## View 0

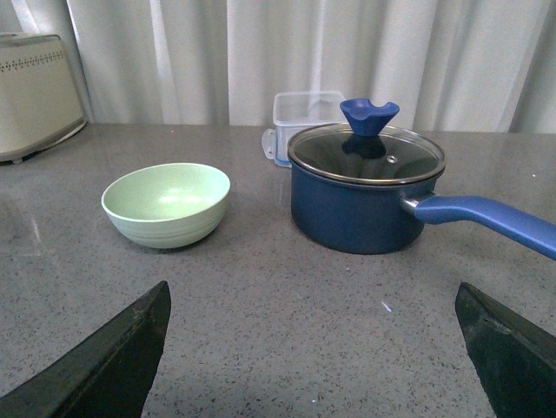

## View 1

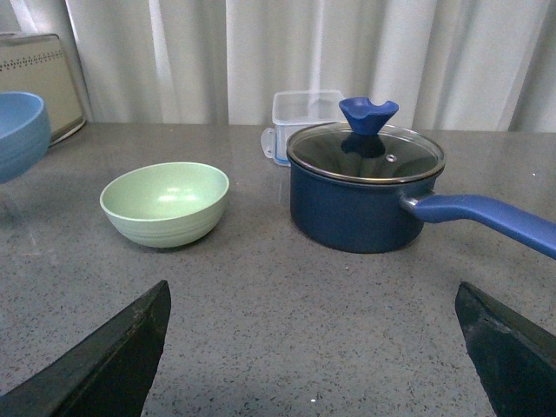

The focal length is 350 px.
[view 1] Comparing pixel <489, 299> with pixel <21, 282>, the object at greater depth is pixel <21, 282>.
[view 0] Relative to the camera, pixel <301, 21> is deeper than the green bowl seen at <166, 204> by 22 cm.
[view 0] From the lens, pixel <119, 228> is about 35 cm away.
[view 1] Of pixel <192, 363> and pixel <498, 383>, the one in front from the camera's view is pixel <498, 383>.
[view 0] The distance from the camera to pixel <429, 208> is 30 cm.
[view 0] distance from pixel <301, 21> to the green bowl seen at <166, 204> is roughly 46 cm
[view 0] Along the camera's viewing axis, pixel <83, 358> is 7 cm out.
